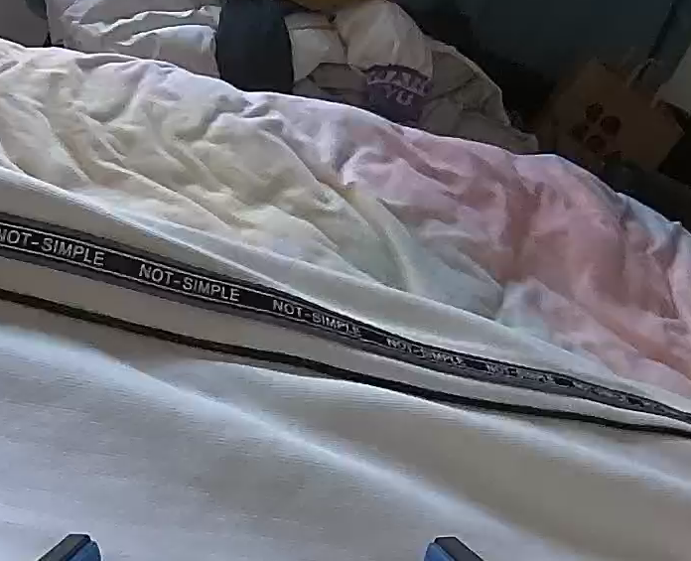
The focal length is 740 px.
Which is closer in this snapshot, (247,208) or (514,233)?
(247,208)

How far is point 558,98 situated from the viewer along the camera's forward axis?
163.2 centimetres

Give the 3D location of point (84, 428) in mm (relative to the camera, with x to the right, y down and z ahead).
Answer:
(-71, 40, 190)

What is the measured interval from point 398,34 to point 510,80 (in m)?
0.67

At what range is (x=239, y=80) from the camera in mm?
1055

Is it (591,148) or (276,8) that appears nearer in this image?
(276,8)

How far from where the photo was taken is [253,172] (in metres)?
0.48

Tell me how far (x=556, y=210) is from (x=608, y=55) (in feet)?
4.46

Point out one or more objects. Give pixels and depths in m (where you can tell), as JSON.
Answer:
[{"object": "bed", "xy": [604, 216], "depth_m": 0.702}, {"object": "black tape printed NOT-SIMPLE", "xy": [158, 278]}, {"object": "white garment", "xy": [78, 437], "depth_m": 0.187}]

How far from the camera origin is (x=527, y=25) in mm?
1723

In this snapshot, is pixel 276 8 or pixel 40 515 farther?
pixel 276 8

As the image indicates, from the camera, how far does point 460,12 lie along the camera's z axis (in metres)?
1.65

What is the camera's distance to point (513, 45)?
174.6cm

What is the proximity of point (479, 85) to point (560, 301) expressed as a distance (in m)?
0.81

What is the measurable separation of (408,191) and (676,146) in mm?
1445

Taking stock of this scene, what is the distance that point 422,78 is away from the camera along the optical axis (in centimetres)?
116.6

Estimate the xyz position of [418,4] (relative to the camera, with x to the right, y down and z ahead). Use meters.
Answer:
(0.177, -0.640, 1.615)

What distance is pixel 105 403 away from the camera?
0.20m
